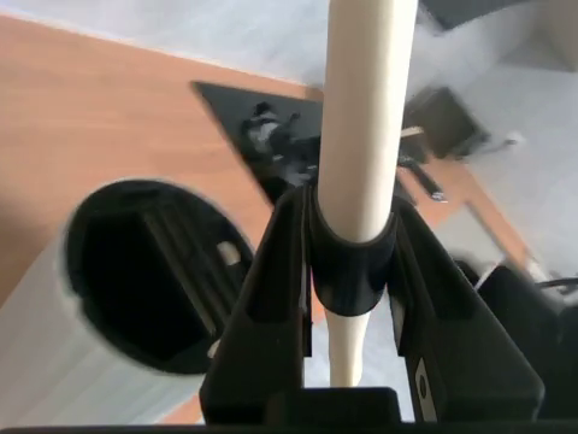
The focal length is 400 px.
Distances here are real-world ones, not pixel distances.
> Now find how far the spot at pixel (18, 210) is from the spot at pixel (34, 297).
20.7 cm
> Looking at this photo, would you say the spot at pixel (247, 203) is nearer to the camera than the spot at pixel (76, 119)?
no
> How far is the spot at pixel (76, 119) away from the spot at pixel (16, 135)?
8.3 cm
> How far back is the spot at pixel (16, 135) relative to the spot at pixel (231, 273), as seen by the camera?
16.9 cm
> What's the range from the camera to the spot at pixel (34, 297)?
23.8 cm
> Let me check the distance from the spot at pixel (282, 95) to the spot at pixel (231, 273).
80.6 cm
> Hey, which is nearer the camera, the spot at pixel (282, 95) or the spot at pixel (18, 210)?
the spot at pixel (18, 210)
